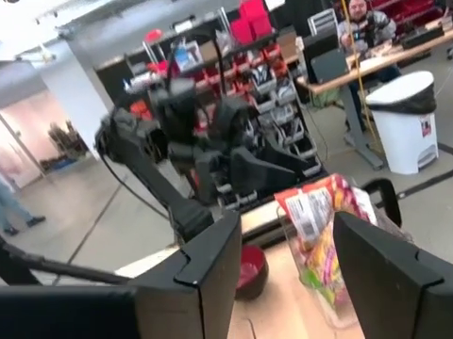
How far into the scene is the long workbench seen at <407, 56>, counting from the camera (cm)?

198

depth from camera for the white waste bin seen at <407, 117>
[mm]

1915

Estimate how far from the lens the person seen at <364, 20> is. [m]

2.58

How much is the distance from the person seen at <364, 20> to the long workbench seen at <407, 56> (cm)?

80

